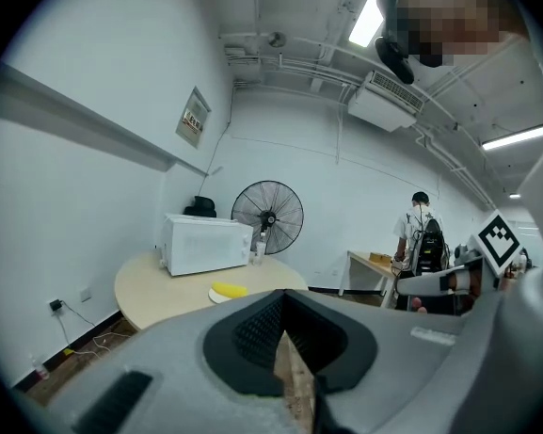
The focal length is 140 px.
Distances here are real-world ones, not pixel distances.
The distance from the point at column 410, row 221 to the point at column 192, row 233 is 1664 mm.
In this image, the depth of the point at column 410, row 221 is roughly 964 mm.
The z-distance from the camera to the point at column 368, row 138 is 1946 mm.
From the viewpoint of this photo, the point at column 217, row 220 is 878 mm away.
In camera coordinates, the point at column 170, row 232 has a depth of 556 mm.
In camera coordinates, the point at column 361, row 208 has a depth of 1983 mm.
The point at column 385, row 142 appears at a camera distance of 1936 mm.
